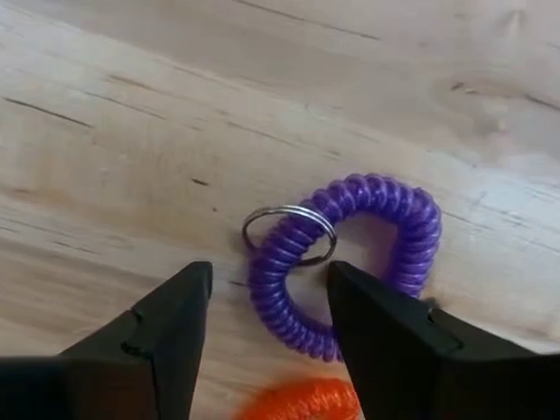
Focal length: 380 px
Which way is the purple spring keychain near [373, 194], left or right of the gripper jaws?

right

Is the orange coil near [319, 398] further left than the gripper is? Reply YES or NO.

NO

